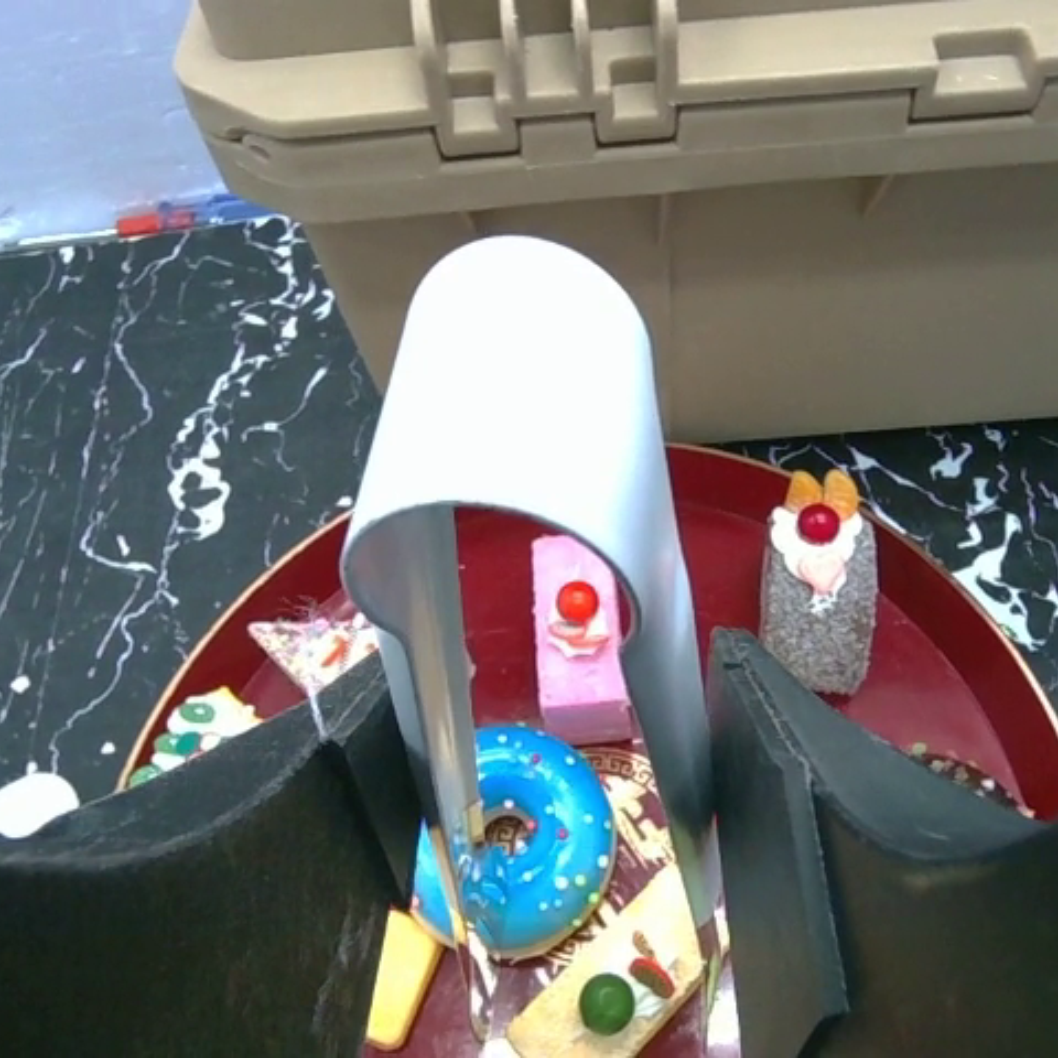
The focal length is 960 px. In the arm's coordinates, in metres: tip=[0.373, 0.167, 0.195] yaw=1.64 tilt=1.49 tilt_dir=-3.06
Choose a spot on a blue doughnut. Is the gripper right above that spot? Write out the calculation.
Blue doughnut: pixel (530, 887)
Where the gripper would land: (568, 651)
Gap right in the image: about -0.029 m
Gap up in the image: about 0.005 m, ignoring height (the point only appears below the landing spot because of the viewpoint)
Image right, in the arm's axes = (cos(yaw), sin(yaw)) = (cos(1.64), sin(1.64)) = (-0.069, 0.998)
Image up, in the arm's axes = (-sin(yaw), cos(yaw)) = (-0.998, -0.069)
Move = gap right * image right + gap up * image up = -0.029 * (-0.069, 0.998) + 0.005 * (-0.998, -0.069) = (-0.003, -0.029) m
Target = tip + move = (0.373, 0.167) + (-0.003, -0.029) = (0.370, 0.138) m
Length of the move = sqrt((-0.003)^2 + (-0.029)^2) = 0.029 m
Lined up (within 0.02 m)? 0.029 >= 0.02, so no
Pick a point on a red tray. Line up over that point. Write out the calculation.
Red tray: pixel (951, 699)
Where the gripper would land: (568, 651)
Gap right in the image: about 0.110 m
Gap up in the image: about 0.072 m, ignoring height (the point only appears below the landing spot because of the viewpoint)
Image right, in the arm's axes = (cos(yaw), sin(yaw)) = (cos(1.64), sin(1.64)) = (-0.069, 0.998)
Image up, in the arm's axes = (-sin(yaw), cos(yaw)) = (-0.998, -0.069)
Move = gap right * image right + gap up * image up = 0.110 * (-0.069, 0.998) + 0.072 * (-0.998, -0.069) = (-0.079, 0.105) m
Target = tip + move = (0.373, 0.167) + (-0.079, 0.105) = (0.294, 0.272) m
Length of the move = sqrt((-0.079)^2 + 0.105^2) = 0.131 m
Already lined up (within 0.02 m)? 0.131 >= 0.02, so no
